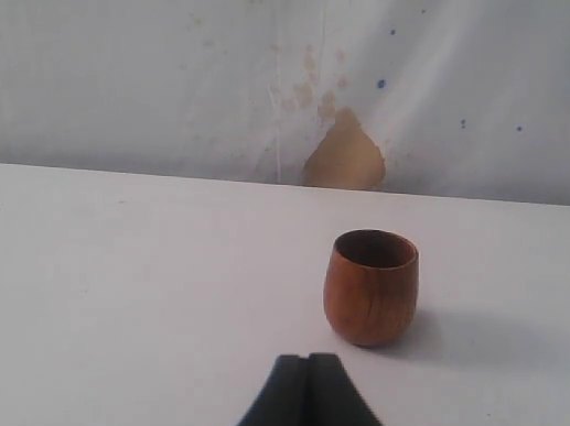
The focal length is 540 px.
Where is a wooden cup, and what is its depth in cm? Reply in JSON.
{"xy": [372, 272], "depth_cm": 39.4}
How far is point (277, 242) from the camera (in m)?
0.599
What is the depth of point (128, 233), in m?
0.601
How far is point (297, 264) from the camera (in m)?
0.559
